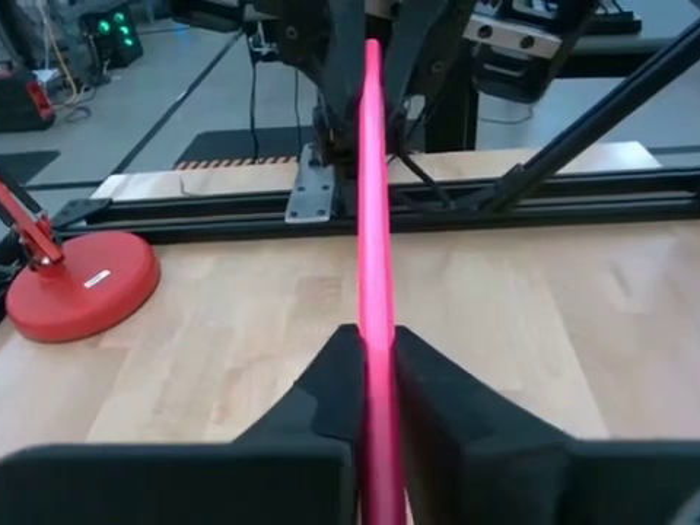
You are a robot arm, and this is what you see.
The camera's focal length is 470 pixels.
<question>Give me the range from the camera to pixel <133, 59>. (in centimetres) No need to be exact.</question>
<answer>approx. 437 centimetres</answer>
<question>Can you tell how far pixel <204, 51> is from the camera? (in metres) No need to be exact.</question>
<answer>approx. 4.43 metres</answer>
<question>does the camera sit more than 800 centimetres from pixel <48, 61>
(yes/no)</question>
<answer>no</answer>
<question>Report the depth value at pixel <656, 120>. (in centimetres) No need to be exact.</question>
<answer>approx. 249 centimetres</answer>
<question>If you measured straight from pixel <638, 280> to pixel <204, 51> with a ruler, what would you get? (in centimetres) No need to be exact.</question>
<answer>approx. 478 centimetres</answer>
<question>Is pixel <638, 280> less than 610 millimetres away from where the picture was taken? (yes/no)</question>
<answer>yes</answer>
